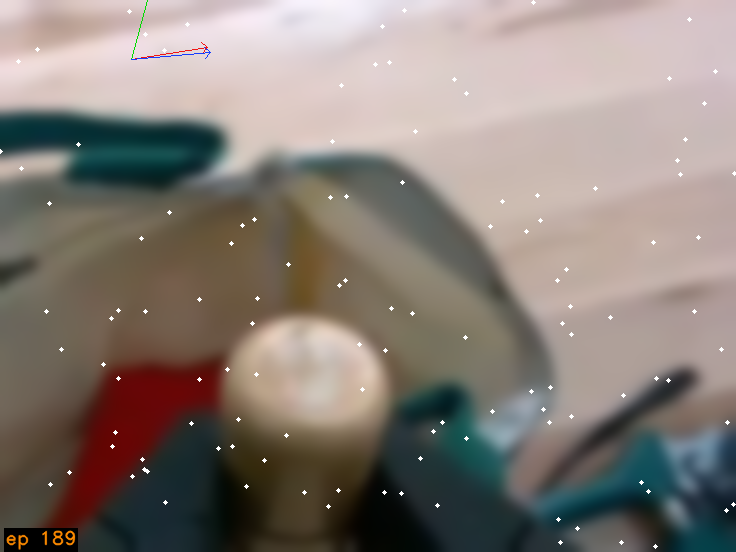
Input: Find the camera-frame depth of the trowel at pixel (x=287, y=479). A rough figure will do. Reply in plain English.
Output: The camera is 0.08 m from the trowel at pixel (x=287, y=479).
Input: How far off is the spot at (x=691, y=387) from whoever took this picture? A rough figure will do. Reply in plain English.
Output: Maybe 0.34 m.
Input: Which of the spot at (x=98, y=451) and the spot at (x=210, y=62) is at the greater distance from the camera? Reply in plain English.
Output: The spot at (x=210, y=62), it's more distant.
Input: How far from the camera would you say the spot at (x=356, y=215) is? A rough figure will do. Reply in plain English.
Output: About 0.20 m.
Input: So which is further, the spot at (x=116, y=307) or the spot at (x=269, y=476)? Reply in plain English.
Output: The spot at (x=116, y=307) is further away.
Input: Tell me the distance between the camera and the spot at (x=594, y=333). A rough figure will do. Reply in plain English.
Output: 0.34 m.
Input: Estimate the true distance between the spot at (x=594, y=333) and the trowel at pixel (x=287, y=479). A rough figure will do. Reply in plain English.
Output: Around 0.28 m, point to point.
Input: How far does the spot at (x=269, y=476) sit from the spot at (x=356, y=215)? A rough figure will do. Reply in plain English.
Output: 0.12 m or so.
